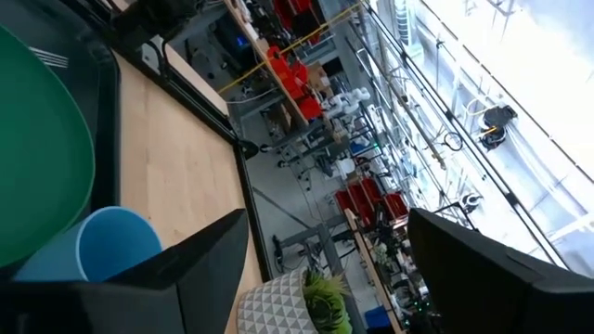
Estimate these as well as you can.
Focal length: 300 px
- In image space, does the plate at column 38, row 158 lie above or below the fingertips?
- In the picture, the plate at column 38, row 158 is above the fingertips.
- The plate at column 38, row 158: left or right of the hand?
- Confirmed: left.
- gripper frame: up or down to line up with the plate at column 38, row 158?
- Shift down.
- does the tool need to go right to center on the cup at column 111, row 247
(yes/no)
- no
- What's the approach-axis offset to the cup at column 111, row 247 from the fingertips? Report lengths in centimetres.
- That'd be 12.3 centimetres.
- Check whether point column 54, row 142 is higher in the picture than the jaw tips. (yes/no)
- Yes.
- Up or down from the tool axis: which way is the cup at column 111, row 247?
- Shift down.
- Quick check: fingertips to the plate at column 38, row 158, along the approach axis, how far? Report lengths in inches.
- Roughly 6.9 inches.
